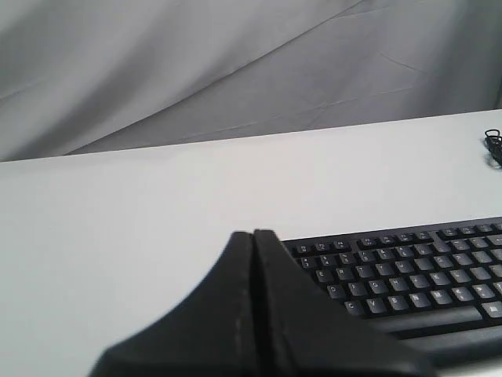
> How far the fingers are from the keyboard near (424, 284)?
About 27.0 centimeters straight-line.
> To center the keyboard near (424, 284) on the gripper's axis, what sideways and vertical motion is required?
You'd move 14.9 centimeters to the right and 13.7 centimeters down.
